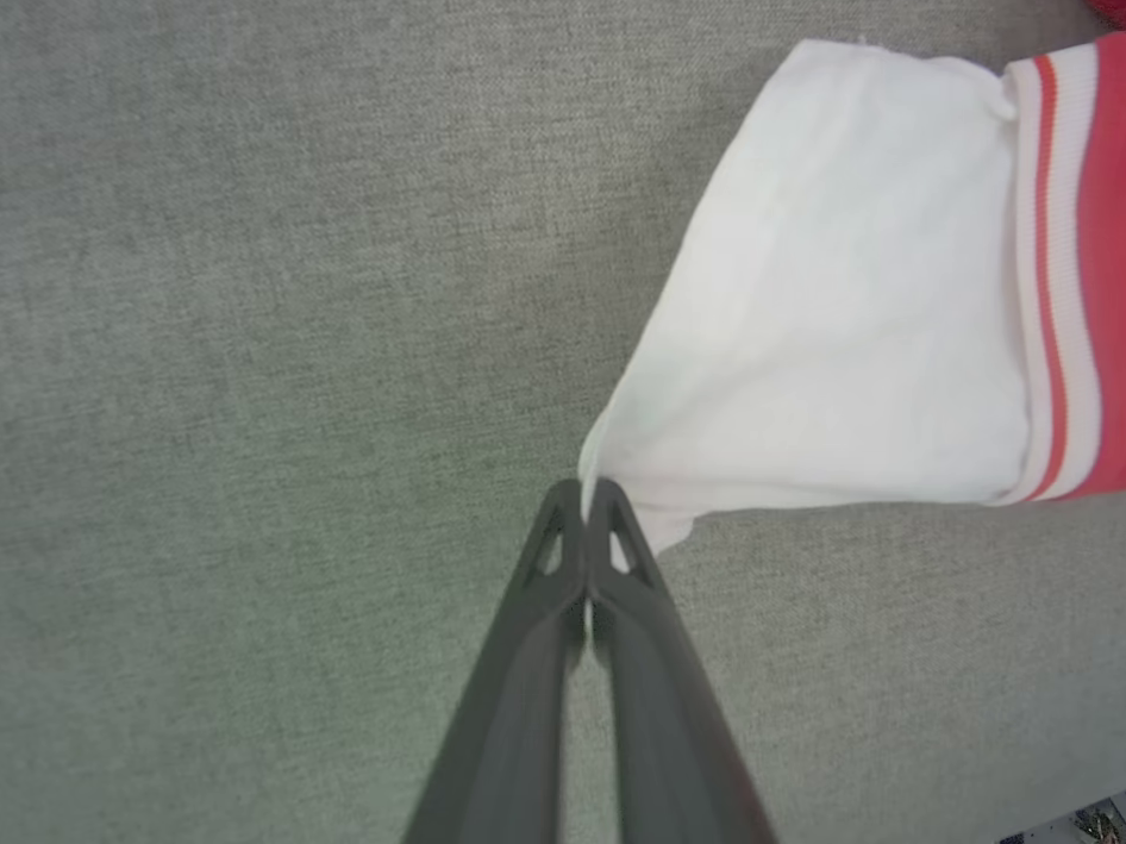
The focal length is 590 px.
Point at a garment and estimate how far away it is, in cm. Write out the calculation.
Position in the image: (1028, 258)
Opposite edges: (950, 60), (1000, 501)
Apparent span = sqrt((1000 - 950)^2 + (501 - 60)^2) = 444 px
Actual span: about 9.4 cm
Distance = focal length * actual span / apparent span = 590 * 9.4 / 444 = 12.5 cm
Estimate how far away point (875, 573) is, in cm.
14.9
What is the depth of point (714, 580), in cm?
14.2
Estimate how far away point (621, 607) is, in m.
0.07
